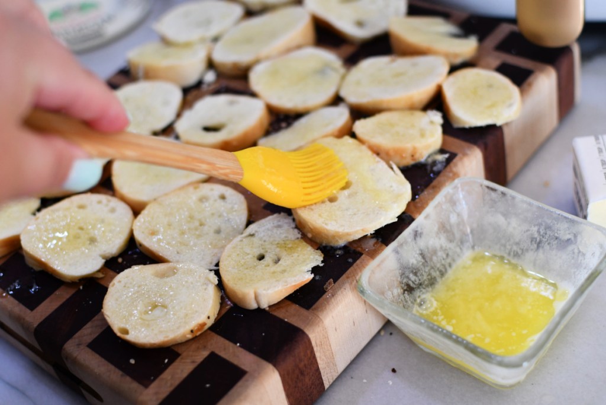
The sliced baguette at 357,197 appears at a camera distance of 52 centimetres.
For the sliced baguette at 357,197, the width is 6 centimetres.
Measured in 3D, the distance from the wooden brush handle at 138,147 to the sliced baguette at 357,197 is 14 centimetres.
